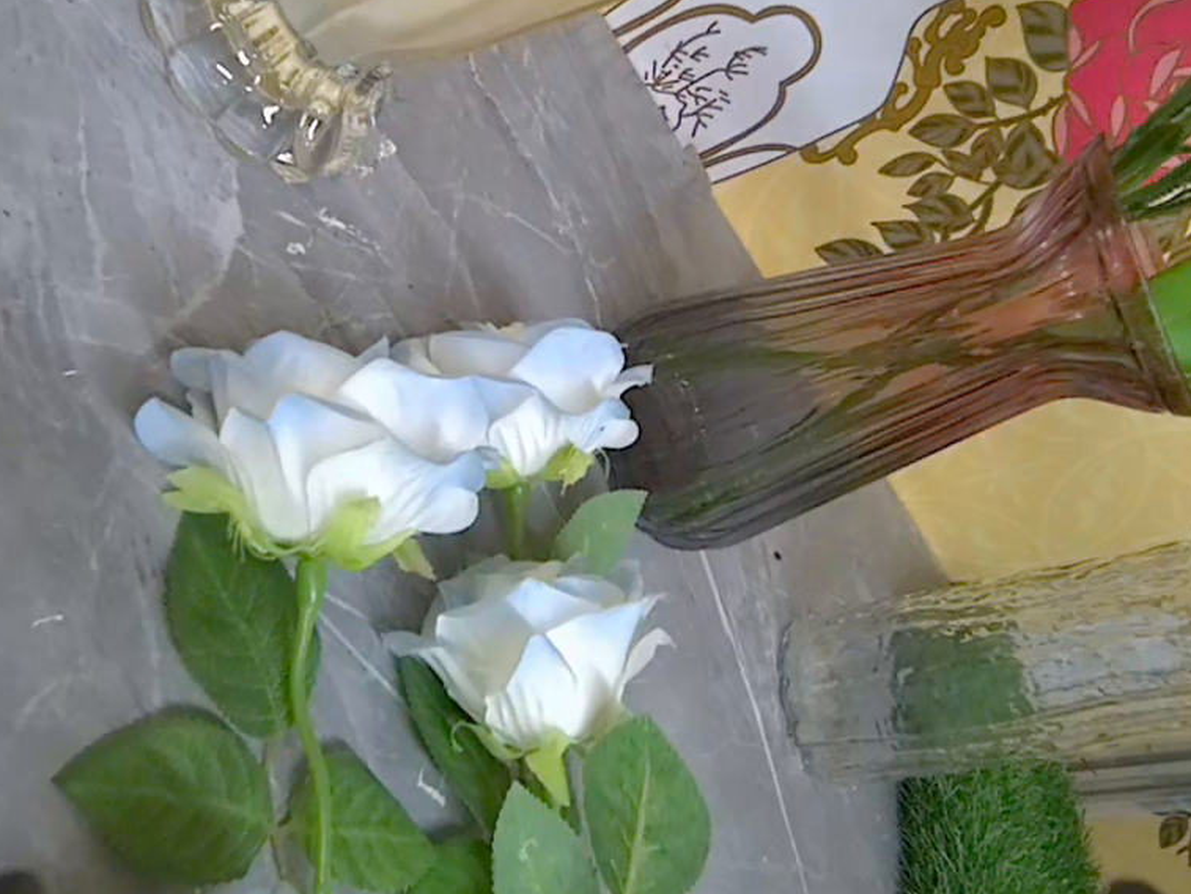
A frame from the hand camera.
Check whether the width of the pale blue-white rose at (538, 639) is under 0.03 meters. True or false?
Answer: false
